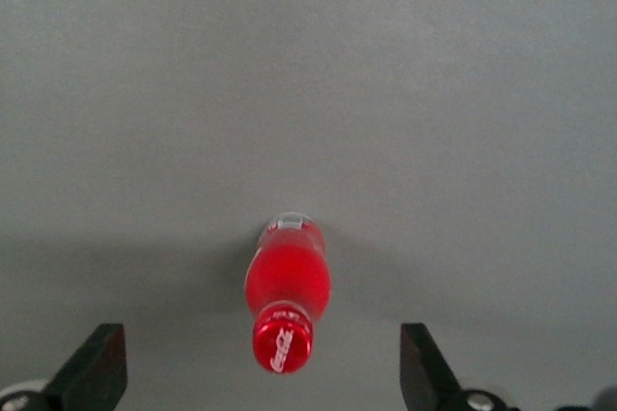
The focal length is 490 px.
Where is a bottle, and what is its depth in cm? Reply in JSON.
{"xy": [288, 272], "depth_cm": 27.5}
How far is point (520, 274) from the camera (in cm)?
39.9
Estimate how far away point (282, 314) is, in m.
0.232
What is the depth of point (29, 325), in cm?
40.3
